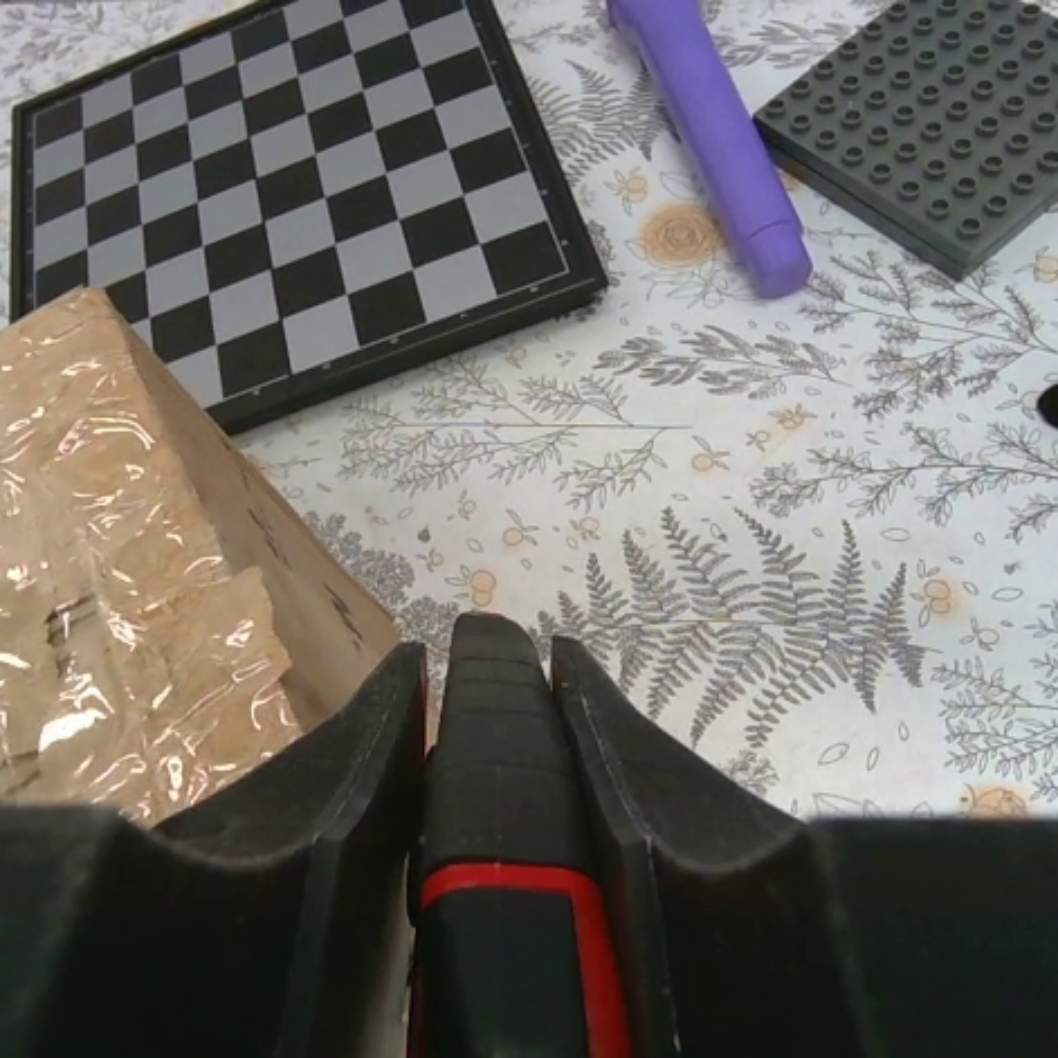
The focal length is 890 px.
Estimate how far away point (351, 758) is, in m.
0.094
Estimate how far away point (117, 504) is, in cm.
17.1
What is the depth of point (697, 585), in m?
0.361
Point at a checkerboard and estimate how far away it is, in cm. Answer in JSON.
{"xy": [313, 192], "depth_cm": 47.7}
